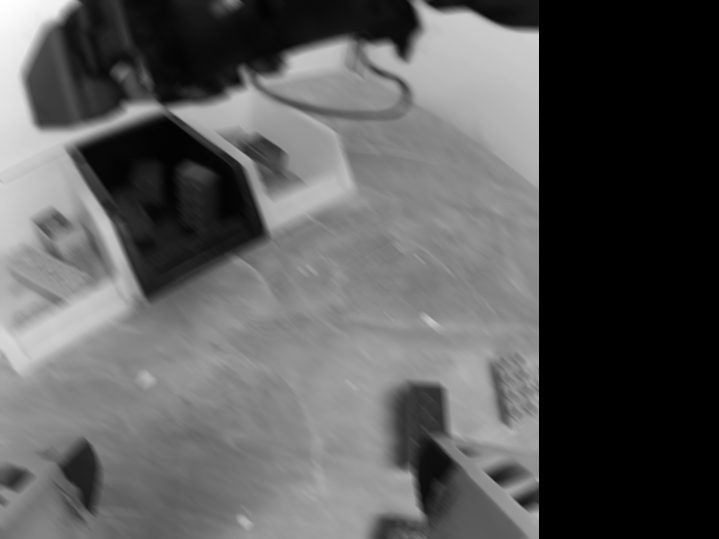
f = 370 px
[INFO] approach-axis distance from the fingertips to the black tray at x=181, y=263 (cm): 21
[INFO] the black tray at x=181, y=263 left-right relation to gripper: left
